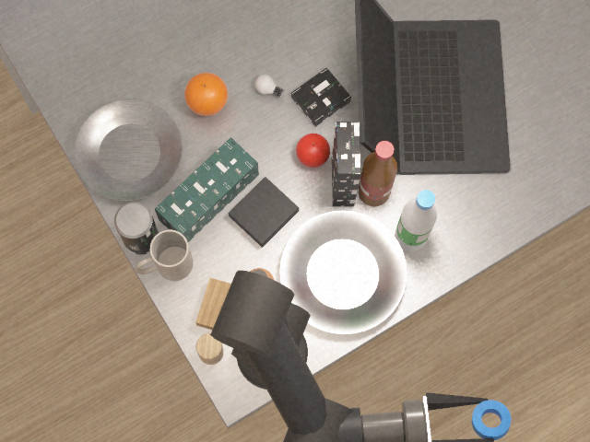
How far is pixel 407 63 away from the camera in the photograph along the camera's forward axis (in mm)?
2181

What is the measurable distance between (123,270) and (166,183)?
2.374ft

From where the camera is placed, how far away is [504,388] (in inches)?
106.49

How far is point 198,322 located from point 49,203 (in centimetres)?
93.2

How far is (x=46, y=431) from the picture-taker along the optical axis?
266.6 cm

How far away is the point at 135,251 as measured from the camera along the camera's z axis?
6.768 ft

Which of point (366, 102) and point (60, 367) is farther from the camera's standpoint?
point (60, 367)

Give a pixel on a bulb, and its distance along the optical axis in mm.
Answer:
(267, 86), 2144 mm

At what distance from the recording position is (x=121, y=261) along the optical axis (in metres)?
2.780

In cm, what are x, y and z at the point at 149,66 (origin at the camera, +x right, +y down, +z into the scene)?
(-27.7, -29.5, 218.8)

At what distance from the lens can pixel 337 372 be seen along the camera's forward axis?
2711 mm

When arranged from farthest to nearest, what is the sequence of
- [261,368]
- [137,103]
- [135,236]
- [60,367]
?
[60,367]
[137,103]
[135,236]
[261,368]

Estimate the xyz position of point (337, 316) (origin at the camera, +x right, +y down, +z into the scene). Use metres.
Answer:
(0.077, 0.170, 2.050)

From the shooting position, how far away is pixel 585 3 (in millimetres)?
2235

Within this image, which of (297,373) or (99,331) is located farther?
(99,331)

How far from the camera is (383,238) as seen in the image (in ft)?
6.831

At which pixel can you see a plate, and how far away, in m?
[128,149], 2.137 m

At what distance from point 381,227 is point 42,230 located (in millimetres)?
1053

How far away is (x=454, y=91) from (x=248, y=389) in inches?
26.80
